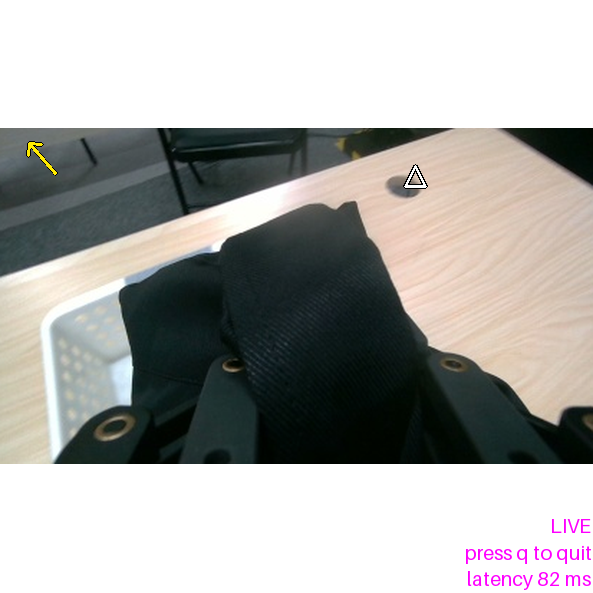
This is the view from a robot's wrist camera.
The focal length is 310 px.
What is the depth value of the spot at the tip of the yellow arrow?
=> Seen from the camera, the spot at the tip of the yellow arrow lies at a depth of 1.261 m.
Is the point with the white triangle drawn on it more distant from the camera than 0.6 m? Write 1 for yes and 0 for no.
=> 0
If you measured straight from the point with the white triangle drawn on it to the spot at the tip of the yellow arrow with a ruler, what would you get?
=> The estimated distance from the spot at the tip of the yellow arrow to the point with the white triangle drawn on it is 1.557 m.
